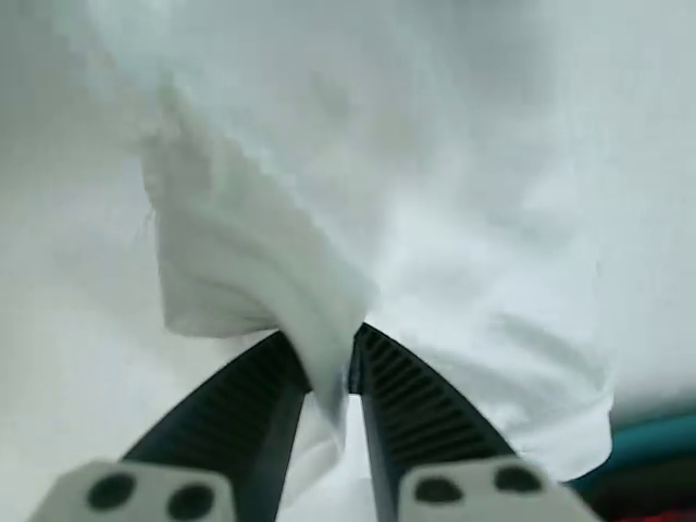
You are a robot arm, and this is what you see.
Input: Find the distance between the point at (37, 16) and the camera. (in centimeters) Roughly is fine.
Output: It's roughly 14 centimeters from the lens.
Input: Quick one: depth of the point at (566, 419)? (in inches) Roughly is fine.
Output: It's roughly 7 inches from the lens.
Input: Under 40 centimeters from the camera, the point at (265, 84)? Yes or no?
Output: yes
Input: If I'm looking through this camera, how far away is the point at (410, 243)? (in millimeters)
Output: Roughly 166 millimeters from the viewpoint.
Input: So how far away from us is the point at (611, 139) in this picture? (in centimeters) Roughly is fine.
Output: 17 centimeters, roughly.
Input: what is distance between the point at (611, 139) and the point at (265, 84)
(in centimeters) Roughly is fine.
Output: It comes to 12 centimeters.
